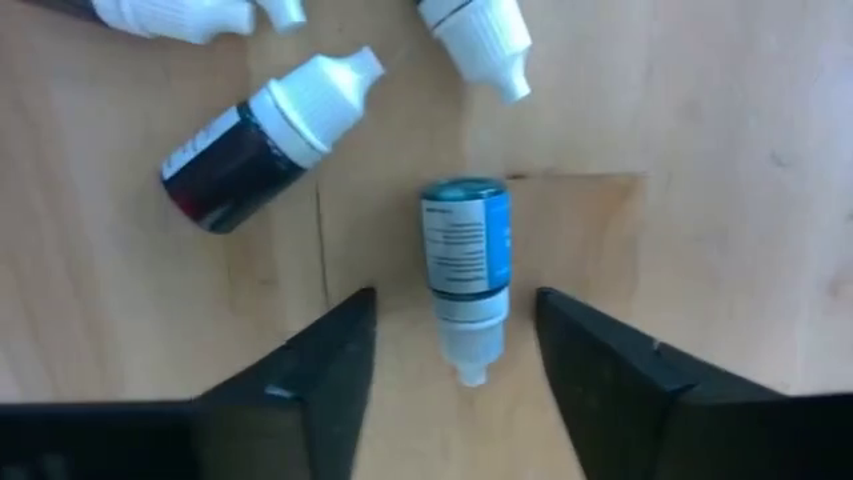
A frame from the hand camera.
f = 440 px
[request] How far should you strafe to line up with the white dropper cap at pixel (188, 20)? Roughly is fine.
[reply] About 5 cm to the left, I think.
